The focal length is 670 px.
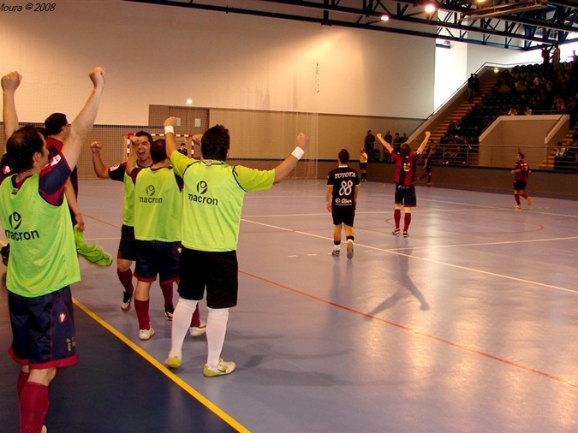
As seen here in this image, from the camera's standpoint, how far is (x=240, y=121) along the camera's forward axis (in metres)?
31.5

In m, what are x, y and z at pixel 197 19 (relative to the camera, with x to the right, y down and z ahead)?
(-4.06, -8.75, 29.78)

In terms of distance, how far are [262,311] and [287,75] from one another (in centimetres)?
2613

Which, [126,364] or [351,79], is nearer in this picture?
[126,364]

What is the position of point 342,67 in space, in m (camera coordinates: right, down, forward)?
(2.69, -7.57, 33.90)

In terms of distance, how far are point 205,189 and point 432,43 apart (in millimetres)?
34265

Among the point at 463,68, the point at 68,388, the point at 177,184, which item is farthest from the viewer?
the point at 463,68

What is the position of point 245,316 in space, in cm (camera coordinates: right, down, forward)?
(-47, 107, 719)

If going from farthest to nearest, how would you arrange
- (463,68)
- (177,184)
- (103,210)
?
(463,68)
(103,210)
(177,184)

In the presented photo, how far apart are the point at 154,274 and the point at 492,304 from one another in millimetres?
4038

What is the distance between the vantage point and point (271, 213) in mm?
17367

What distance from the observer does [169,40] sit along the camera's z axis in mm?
29339

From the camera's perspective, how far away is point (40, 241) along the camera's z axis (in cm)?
375

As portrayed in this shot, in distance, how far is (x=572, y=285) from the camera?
9066 mm

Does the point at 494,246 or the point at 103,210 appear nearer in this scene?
the point at 494,246

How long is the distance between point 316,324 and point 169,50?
24.7 metres

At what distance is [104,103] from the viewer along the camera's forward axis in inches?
1112

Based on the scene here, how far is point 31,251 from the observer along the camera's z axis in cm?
374

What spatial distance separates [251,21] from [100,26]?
692 centimetres

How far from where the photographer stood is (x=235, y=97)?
31224mm

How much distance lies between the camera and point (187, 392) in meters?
4.91

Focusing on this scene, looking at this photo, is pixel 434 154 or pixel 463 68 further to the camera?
pixel 463 68

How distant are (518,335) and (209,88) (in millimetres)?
25669
